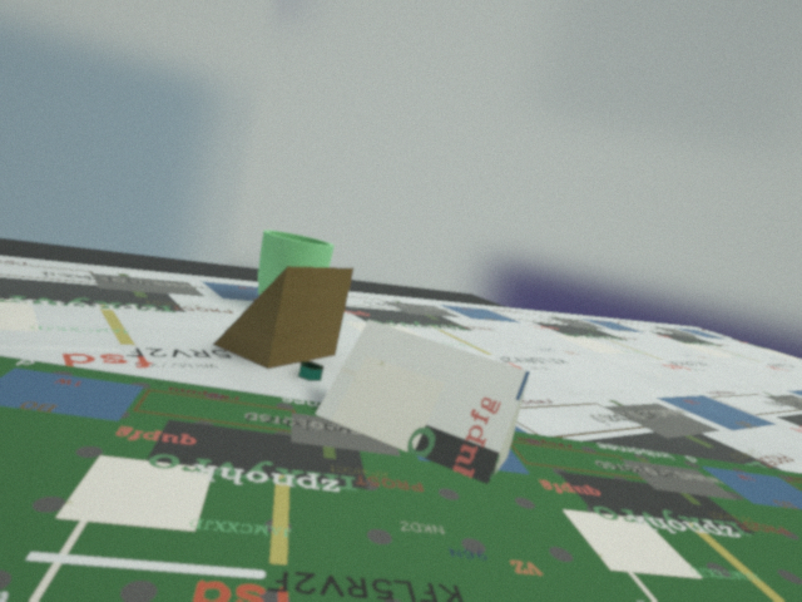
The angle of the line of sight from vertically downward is 81°.
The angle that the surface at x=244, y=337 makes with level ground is 90°.
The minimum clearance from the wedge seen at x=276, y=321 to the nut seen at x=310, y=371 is 0.01 m.
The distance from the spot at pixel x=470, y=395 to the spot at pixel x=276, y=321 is 0.11 m.
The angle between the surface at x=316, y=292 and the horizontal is 90°.
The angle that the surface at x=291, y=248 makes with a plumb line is 1°.
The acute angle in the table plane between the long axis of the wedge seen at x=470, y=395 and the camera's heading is 68°.
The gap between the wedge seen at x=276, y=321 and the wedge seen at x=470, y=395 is 0.05 m.
